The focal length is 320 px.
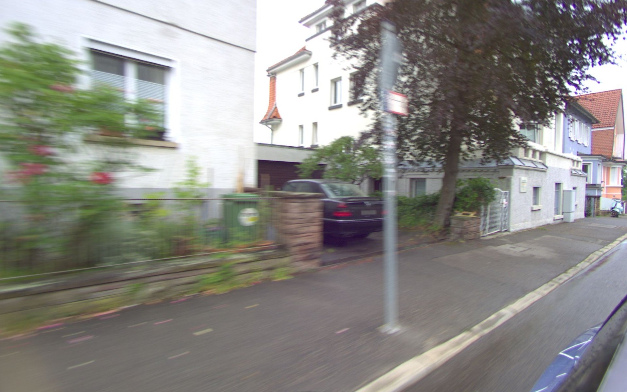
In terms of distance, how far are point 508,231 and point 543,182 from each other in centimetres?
377

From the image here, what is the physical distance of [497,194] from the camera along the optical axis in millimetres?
9661

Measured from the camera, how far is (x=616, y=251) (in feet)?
27.8

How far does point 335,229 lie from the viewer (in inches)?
271

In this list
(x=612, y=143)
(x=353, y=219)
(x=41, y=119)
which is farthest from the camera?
(x=612, y=143)

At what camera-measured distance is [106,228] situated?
4.00m

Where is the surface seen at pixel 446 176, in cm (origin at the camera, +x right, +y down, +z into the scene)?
(372, -41, 881)

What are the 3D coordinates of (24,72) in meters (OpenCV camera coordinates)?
(-3.08, -1.25, 3.50)

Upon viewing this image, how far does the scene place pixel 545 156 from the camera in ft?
42.5

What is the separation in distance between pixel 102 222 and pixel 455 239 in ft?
24.9

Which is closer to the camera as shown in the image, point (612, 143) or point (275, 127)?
point (275, 127)

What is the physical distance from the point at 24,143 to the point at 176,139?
121 inches

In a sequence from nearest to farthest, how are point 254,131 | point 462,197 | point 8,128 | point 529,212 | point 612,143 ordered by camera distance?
point 8,128
point 254,131
point 462,197
point 529,212
point 612,143

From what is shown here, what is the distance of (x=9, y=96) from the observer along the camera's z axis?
320 cm

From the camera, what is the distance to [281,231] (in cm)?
498

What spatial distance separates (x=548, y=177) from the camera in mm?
12824

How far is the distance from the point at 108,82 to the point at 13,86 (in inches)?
48.9

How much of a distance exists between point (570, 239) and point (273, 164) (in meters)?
9.39

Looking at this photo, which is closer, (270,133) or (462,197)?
(462,197)

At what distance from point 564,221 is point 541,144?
4.13 meters

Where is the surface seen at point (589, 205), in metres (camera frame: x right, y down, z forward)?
(17.65, 0.81, 20.41)

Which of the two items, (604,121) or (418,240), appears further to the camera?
(604,121)

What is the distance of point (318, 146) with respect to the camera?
37.0 ft
